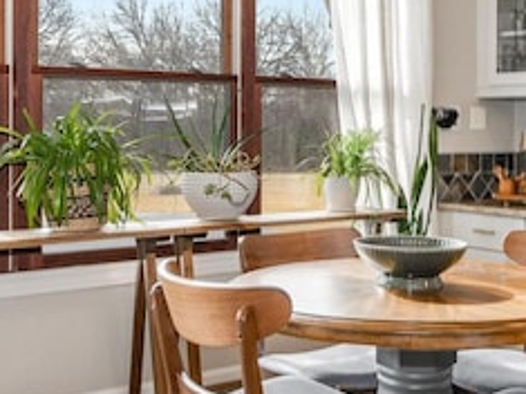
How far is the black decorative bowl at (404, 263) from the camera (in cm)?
249.2
